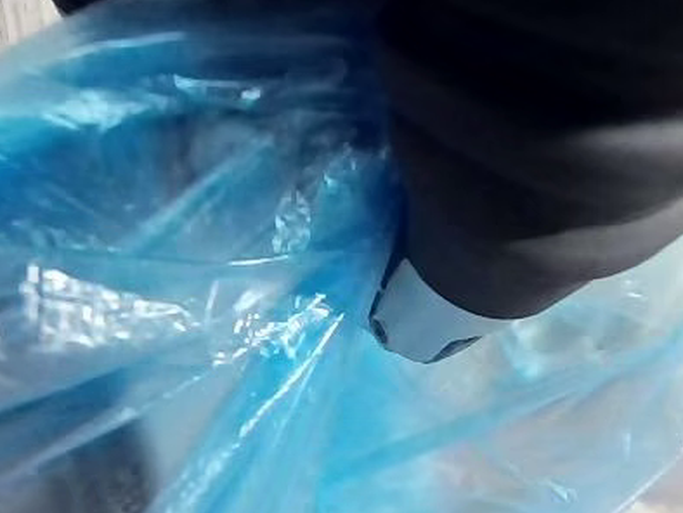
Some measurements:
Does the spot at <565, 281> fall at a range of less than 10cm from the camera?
Yes.

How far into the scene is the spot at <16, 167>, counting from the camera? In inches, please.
Roughly 4.1in.

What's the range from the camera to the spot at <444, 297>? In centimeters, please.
Roughly 8.3cm from the viewpoint.

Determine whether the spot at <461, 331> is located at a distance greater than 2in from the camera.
Yes.

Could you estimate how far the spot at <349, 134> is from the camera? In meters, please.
It's 0.084m away.

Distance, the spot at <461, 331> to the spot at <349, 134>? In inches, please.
~1.5in

